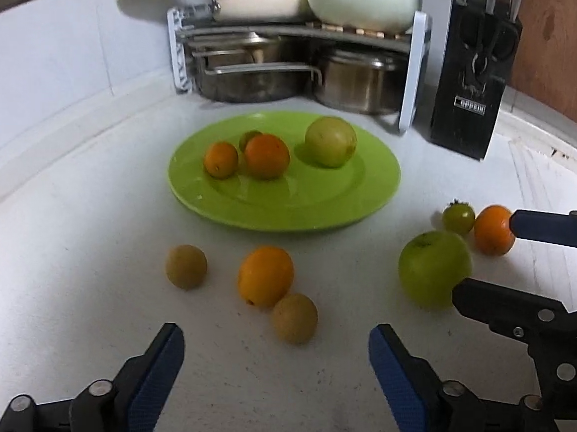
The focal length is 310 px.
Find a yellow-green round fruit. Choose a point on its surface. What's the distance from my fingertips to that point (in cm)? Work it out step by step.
Where the fingertips would meet: at (275, 326), depth ≈ 13.1 cm
Yellow-green round fruit: at (330, 138), depth ≈ 26.6 cm
Forward = object depth - fingertip depth = 26.6 - 13.1 = 13.5 cm
Right of the fingertips ≈ 5.0 cm
Down from the fingertips ≈ -13.5 cm
Total distance = √(forward² + right² + down²) = √(13.5² + 5.0² + (-13.5)²) = 19.7 cm
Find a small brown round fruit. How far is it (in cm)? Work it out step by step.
Position in the image: (187, 265)
Opposite edges: (179, 287), (193, 246)
Span in the image = √((193 - 179)² + (287 - 246)²) = 43 px
Physical span ≈ 2.8 cm
Depth = focal length · physical span / span in the image = 310 · 2.8 / 43 = 20.2 cm
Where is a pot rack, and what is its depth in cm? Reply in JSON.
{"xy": [187, 23], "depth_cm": 40.9}
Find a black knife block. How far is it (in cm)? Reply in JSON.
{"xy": [474, 75], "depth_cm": 27.2}
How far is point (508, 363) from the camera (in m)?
0.15
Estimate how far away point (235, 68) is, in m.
0.37
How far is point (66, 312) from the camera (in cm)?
18.0
